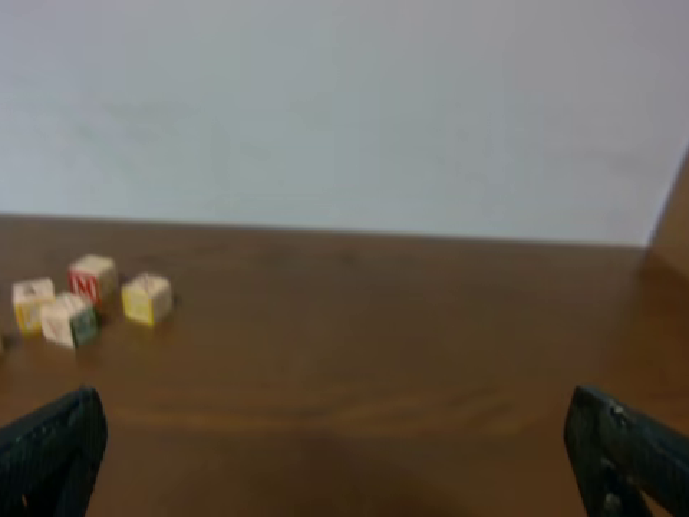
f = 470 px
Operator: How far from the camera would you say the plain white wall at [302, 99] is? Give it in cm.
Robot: ~55.7 centimeters
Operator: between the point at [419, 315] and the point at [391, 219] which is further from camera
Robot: the point at [391, 219]
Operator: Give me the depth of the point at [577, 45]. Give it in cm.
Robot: ~57.0 centimeters
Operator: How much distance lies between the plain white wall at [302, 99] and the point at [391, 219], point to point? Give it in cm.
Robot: ~19.8 centimeters
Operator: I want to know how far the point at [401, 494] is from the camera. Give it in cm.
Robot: ~29.2 centimeters
